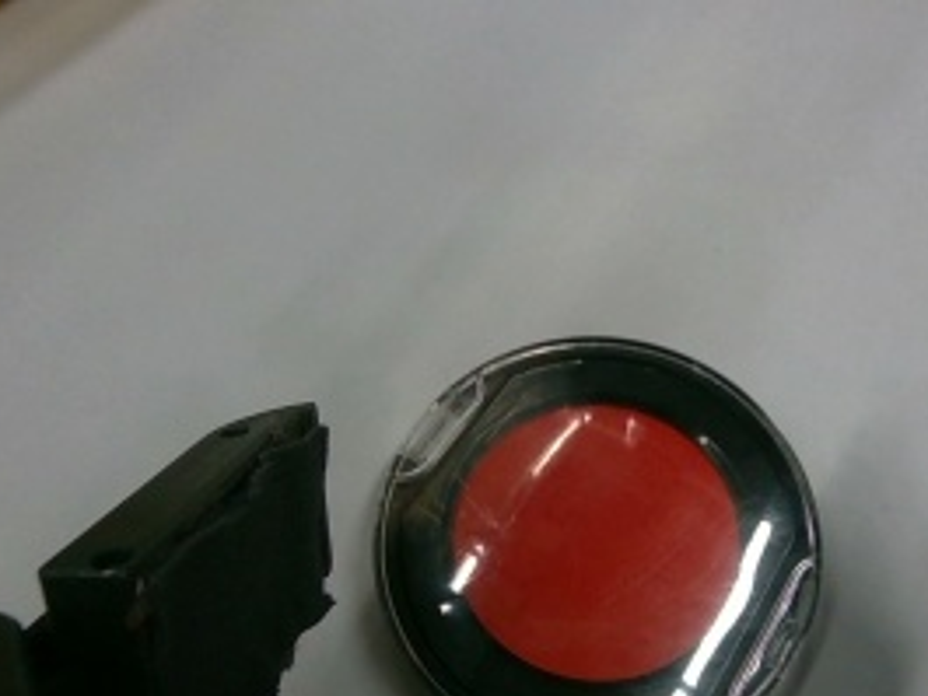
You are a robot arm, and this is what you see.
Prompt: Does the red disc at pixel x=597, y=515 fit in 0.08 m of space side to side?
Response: yes

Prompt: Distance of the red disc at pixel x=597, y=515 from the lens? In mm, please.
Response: 108 mm from the camera.

